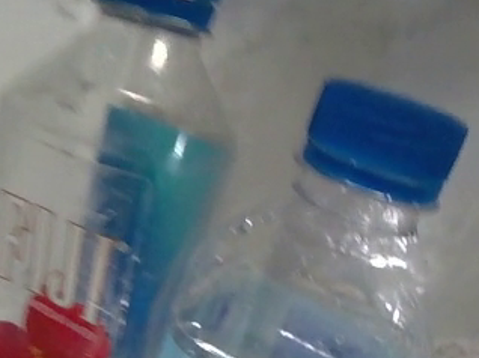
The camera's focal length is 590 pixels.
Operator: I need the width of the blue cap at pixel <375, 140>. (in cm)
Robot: 2 centimetres
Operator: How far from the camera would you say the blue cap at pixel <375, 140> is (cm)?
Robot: 11 centimetres
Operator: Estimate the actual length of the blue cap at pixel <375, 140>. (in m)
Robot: 0.03 metres
